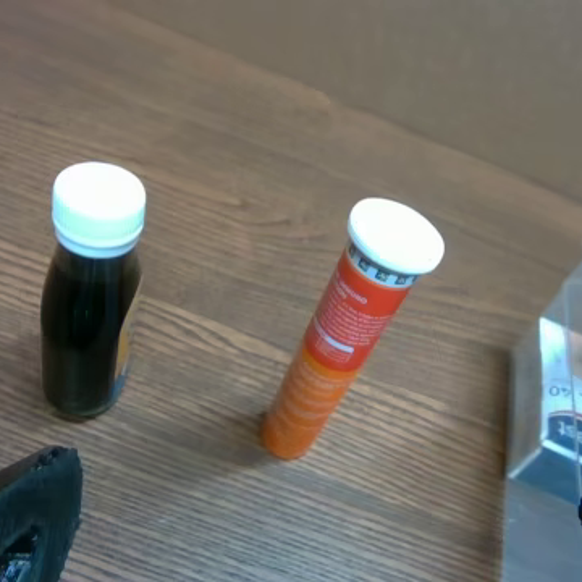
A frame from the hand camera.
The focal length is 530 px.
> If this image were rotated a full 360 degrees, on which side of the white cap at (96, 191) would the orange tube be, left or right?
right
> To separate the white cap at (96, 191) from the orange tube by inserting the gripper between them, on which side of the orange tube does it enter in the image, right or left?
left
